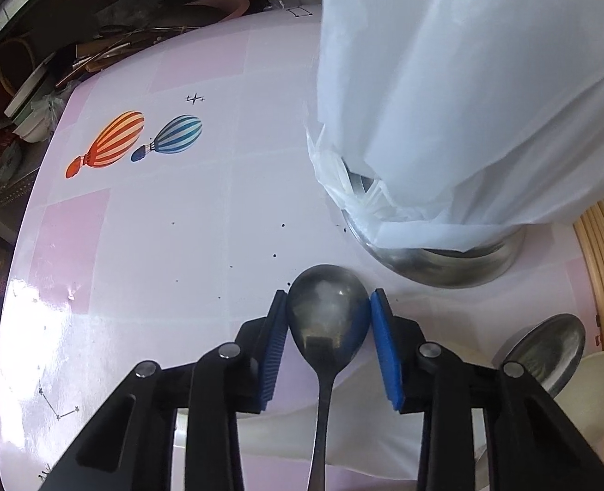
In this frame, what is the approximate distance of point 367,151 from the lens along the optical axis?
0.058m

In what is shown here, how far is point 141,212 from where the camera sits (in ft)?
0.537

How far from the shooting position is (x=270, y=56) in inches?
8.43

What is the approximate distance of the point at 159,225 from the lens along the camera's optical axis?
0.158 meters

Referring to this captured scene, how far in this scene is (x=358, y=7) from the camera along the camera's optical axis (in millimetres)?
34

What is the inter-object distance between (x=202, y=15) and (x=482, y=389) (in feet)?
1.829

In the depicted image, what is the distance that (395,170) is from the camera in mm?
56

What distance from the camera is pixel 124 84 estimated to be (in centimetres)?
22.7

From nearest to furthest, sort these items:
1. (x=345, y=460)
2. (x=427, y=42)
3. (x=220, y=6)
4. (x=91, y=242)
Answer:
(x=427, y=42) < (x=345, y=460) < (x=91, y=242) < (x=220, y=6)

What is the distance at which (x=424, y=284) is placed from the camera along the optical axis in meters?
0.129

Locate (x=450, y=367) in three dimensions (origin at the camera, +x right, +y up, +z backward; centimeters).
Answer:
(4.1, -3.6, -6.8)

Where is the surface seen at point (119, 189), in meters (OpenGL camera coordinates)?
(-0.135, 0.038, -0.175)

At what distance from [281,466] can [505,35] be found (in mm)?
157

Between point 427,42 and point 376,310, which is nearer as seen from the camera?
point 427,42

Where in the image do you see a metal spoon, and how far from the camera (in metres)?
[328,318], 0.115 metres

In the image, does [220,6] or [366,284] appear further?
[220,6]

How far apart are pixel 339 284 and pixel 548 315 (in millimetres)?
123

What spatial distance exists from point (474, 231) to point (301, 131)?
0.456 feet
